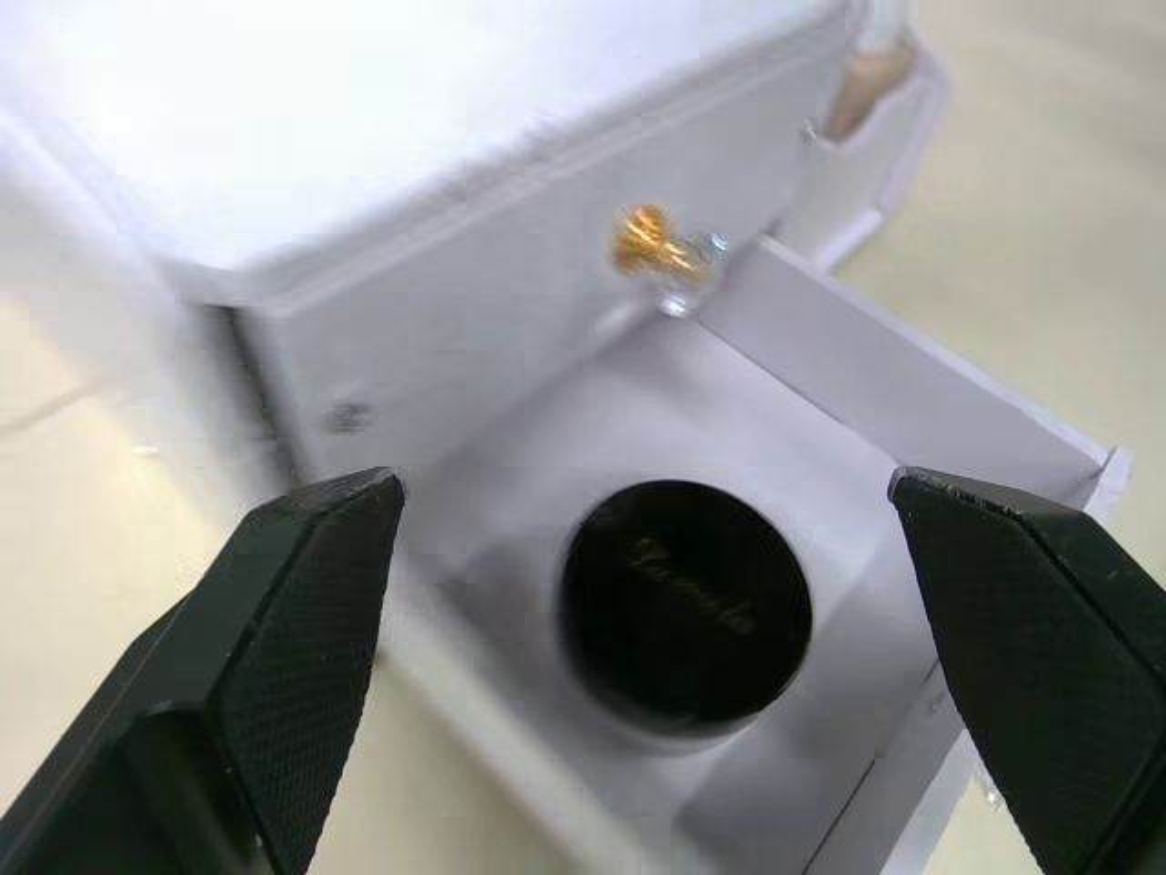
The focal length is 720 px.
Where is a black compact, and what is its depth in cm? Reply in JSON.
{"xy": [687, 604], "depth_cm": 14.2}
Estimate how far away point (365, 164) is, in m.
0.106
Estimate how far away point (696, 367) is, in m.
0.228
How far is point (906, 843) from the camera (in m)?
0.110
